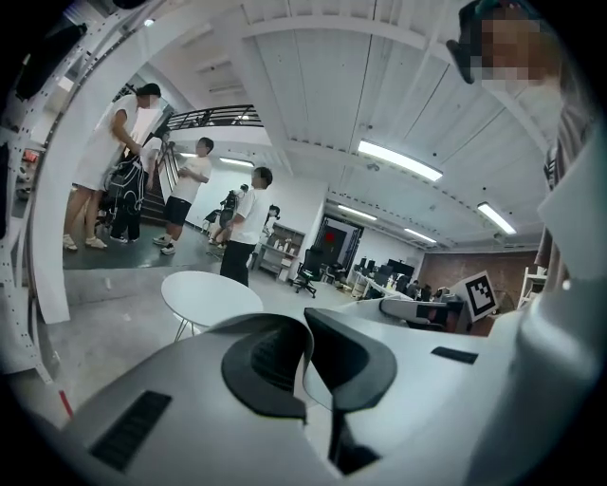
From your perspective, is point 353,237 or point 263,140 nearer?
point 263,140

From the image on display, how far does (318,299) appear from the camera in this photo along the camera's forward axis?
310.3 centimetres

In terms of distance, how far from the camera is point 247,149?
3.021 metres

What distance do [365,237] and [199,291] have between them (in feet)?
18.870

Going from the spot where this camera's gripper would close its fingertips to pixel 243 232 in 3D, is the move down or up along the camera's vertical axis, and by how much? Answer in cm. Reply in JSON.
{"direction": "up", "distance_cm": 15.4}

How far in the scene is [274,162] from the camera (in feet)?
12.349

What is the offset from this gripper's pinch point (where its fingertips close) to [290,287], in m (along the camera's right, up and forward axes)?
(-0.297, -1.037, 3.183)

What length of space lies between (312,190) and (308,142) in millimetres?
1425

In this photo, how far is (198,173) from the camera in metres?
1.607

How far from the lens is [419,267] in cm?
509.3

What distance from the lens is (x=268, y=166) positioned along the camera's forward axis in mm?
4000

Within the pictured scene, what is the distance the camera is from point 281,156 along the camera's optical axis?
130.80 inches

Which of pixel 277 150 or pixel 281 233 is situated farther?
pixel 281 233

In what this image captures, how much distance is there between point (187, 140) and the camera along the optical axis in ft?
9.971

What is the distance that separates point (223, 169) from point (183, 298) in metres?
5.048

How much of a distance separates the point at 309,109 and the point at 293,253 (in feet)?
9.816

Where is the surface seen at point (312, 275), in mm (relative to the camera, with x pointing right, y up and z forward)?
(220, -795, 3227)

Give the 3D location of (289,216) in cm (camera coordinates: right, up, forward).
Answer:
(-35.2, 65.0, 377.5)

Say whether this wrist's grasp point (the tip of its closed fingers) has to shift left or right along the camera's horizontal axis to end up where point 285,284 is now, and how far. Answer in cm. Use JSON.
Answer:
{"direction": "left", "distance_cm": 43.8}

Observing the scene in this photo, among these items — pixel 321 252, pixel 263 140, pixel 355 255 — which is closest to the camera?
pixel 263 140

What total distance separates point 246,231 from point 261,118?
181.7 centimetres

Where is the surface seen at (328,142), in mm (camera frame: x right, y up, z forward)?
(474, 1816, 2319)

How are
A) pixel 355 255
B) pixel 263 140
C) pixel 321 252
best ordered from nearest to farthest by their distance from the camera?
pixel 263 140 → pixel 321 252 → pixel 355 255

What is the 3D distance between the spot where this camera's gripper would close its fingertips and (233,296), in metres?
0.752

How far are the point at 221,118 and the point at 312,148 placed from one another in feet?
10.707

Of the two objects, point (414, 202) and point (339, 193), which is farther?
point (339, 193)

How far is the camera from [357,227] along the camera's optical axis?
570.4 centimetres
